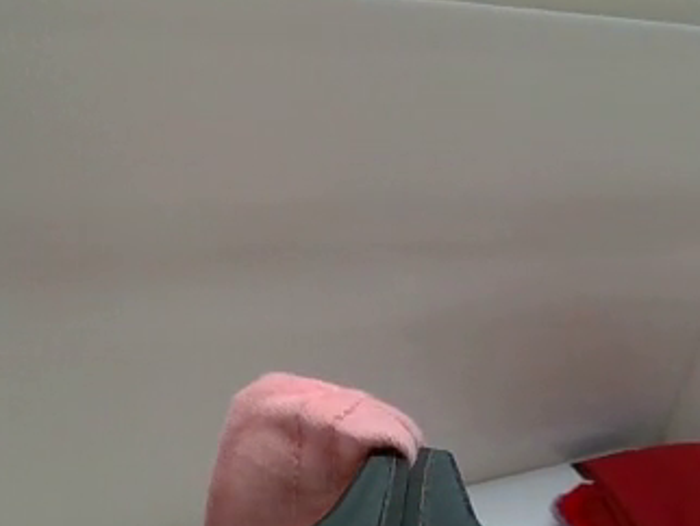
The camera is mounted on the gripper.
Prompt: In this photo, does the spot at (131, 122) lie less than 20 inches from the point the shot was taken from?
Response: No.

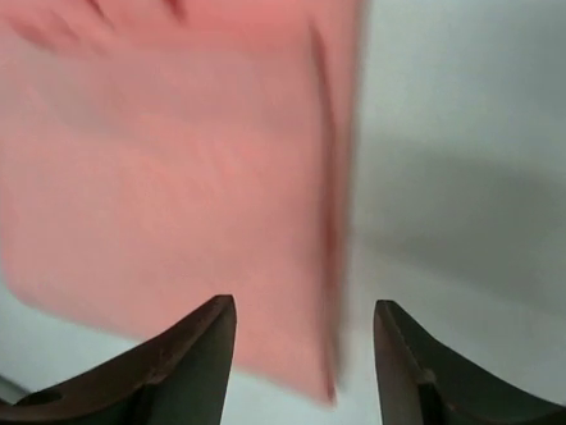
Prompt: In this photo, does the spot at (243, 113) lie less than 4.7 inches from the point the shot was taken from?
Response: No.

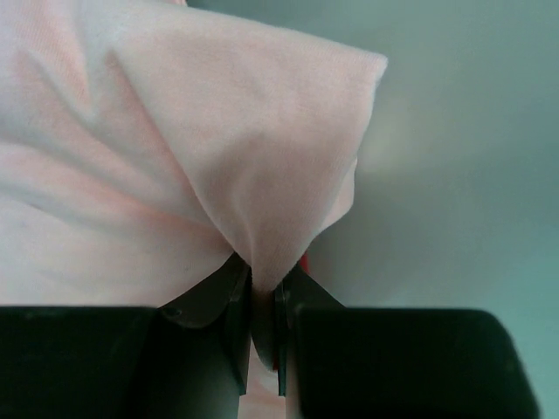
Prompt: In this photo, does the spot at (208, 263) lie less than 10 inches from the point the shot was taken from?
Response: Yes.

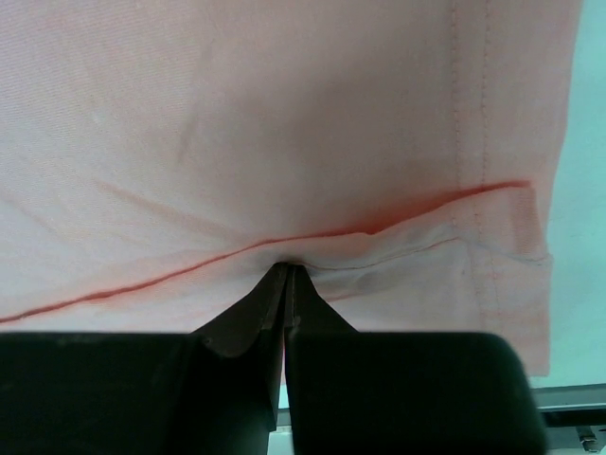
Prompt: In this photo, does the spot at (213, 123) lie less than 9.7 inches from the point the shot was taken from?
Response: Yes.

